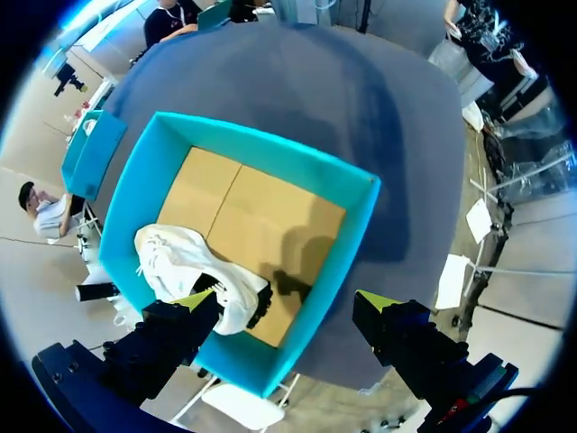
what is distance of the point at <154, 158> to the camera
about 28.7 cm

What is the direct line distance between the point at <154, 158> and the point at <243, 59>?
about 40.9 cm

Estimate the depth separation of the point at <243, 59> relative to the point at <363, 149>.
about 8.4 cm

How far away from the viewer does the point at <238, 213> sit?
about 33.6 cm

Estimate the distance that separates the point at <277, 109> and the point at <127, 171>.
about 32.5 cm

